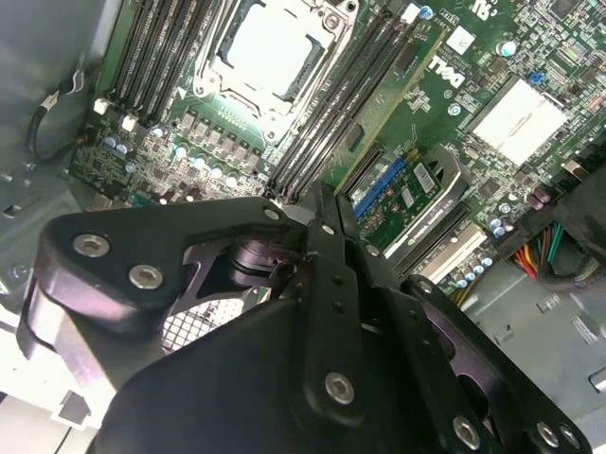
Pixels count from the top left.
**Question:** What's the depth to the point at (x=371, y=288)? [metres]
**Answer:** about 0.11 m

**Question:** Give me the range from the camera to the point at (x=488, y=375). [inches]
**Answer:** about 4 in

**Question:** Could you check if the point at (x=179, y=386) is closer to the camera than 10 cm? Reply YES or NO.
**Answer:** YES

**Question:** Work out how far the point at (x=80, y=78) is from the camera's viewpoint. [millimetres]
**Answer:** about 237 mm

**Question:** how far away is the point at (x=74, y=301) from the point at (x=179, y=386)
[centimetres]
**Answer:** about 3 cm

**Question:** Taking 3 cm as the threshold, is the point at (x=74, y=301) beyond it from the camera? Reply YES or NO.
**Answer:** YES

